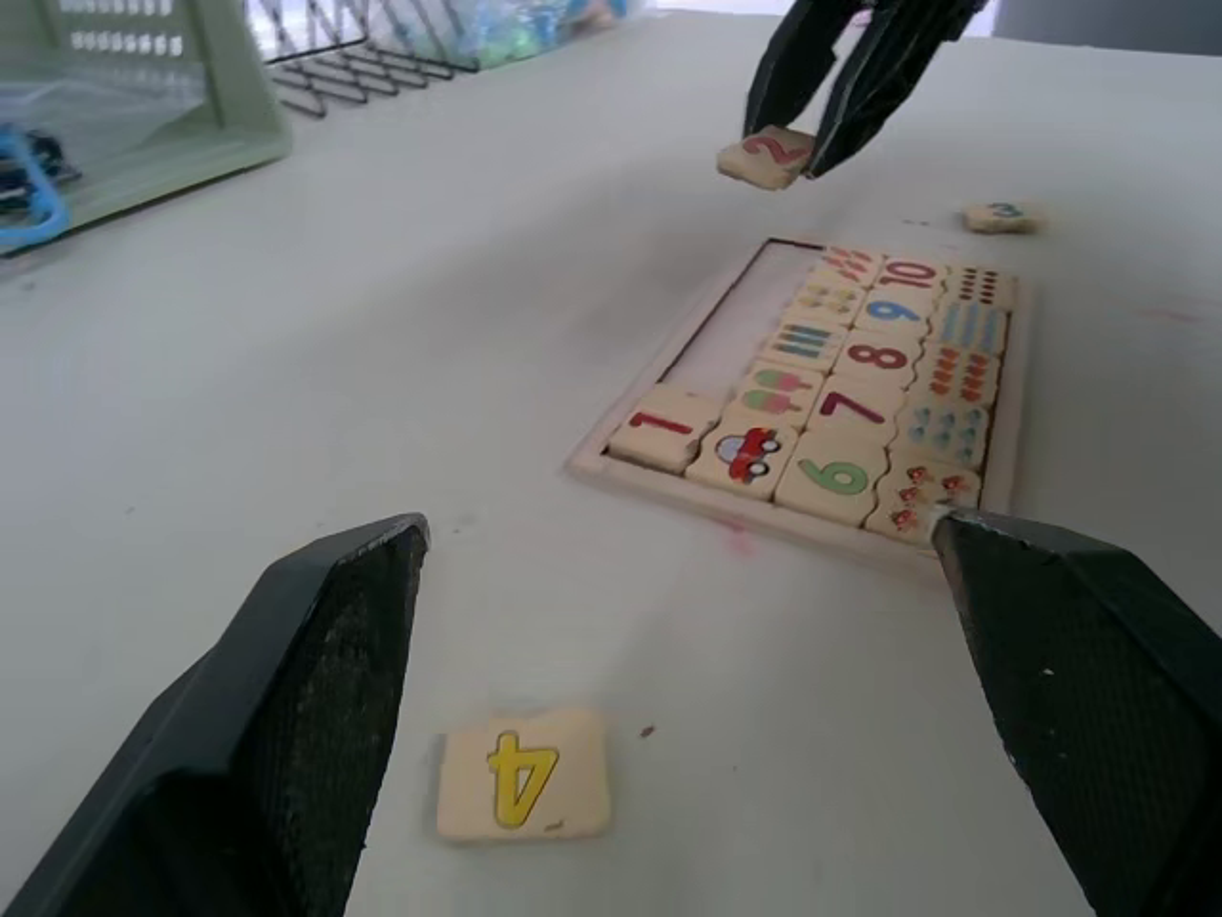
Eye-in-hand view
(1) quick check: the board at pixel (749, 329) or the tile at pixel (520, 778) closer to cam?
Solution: the tile
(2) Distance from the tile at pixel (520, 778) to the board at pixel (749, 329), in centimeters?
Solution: about 19.9 centimeters
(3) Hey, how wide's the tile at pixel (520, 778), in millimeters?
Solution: about 35 millimeters
